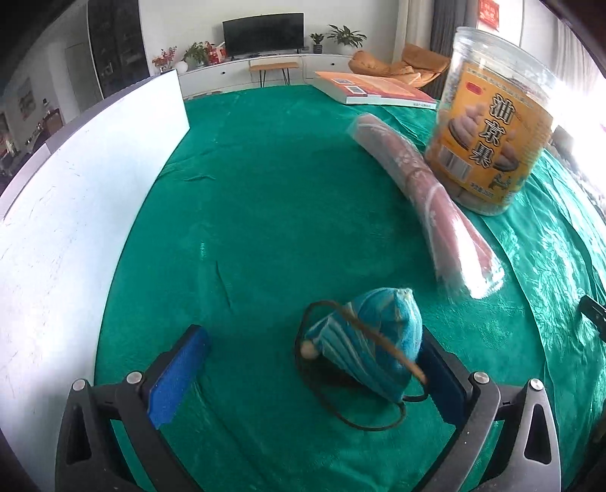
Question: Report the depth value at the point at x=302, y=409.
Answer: 0.094 meters

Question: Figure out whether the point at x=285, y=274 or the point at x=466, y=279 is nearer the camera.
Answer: The point at x=466, y=279

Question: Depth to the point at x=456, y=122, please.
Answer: 0.136 meters

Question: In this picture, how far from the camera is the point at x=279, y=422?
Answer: 0.090 meters

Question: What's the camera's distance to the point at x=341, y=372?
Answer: 0.104 meters

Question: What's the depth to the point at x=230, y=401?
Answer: 0.095 meters

